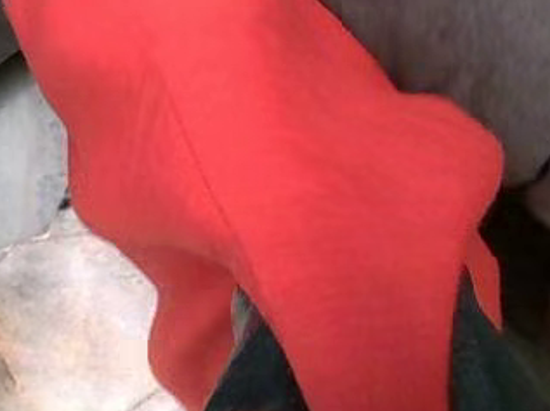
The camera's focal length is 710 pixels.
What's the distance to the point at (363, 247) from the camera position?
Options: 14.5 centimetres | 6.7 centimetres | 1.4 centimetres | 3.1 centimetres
6.7 centimetres
